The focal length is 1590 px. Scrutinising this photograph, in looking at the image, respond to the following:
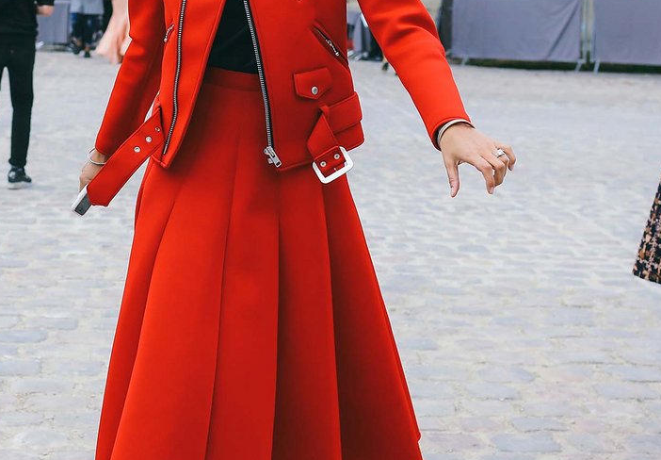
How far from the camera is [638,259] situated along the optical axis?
16.5 ft

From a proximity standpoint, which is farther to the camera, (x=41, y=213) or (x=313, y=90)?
(x=41, y=213)

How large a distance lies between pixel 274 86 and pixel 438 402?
8.21 feet

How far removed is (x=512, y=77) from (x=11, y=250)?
1443 cm

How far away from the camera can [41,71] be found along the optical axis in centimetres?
2035

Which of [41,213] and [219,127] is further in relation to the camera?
[41,213]

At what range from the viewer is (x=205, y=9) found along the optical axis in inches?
136

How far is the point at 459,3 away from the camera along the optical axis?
23831mm

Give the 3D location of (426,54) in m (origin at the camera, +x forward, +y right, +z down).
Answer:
(3.46, 0.20, -0.38)

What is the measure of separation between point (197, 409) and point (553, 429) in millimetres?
2344

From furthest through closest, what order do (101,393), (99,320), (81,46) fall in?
(81,46), (99,320), (101,393)

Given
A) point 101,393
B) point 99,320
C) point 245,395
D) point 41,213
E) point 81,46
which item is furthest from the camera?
point 81,46

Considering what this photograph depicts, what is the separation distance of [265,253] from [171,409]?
39 centimetres

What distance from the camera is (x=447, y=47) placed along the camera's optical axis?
23.3 meters

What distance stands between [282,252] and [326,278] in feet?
0.40

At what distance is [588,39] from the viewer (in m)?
23.7

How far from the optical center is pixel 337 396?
361 cm

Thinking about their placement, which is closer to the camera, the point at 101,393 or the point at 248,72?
the point at 248,72

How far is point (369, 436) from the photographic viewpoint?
3.74 m

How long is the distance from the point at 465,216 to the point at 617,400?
4245mm

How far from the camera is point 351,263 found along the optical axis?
3.66m

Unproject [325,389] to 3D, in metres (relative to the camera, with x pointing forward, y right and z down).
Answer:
(3.53, -0.01, 0.35)

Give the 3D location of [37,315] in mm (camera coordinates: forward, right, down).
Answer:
(6817, -1266, 371)
